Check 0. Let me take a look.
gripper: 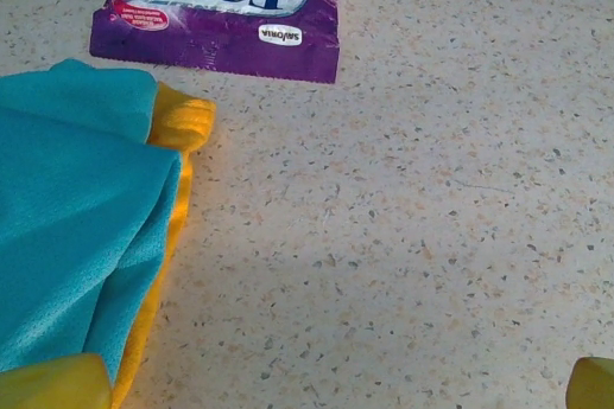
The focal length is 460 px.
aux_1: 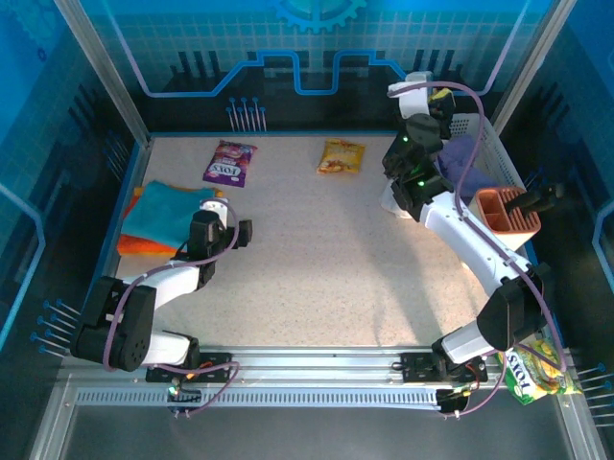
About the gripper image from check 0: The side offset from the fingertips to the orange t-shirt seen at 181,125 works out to 7 cm to the left.
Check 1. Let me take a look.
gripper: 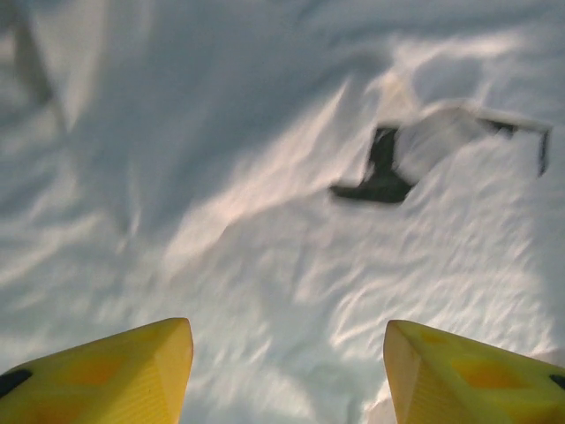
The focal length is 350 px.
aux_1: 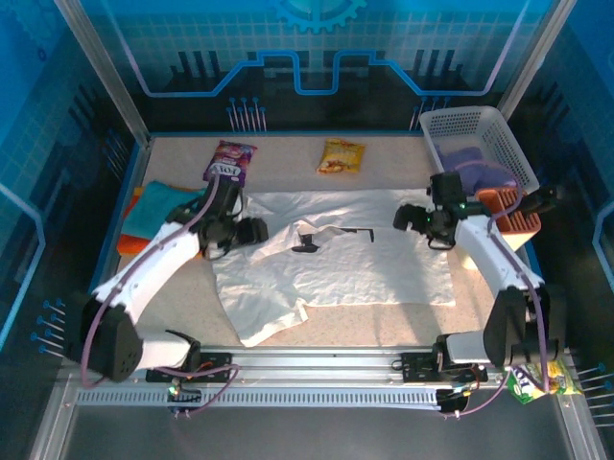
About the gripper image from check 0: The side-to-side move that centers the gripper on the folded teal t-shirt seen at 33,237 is 8 cm to the left.
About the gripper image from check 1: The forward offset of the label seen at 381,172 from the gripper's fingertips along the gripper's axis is 17 cm.
